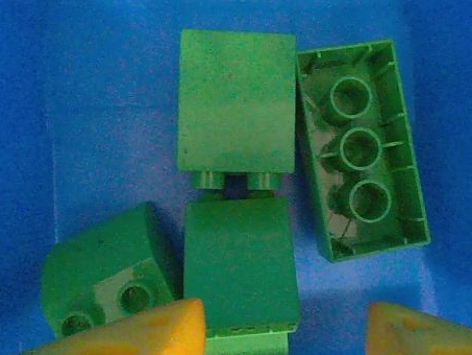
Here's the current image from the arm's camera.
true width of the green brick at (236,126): 30 millimetres
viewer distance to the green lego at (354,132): 121 millimetres
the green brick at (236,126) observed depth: 108 millimetres
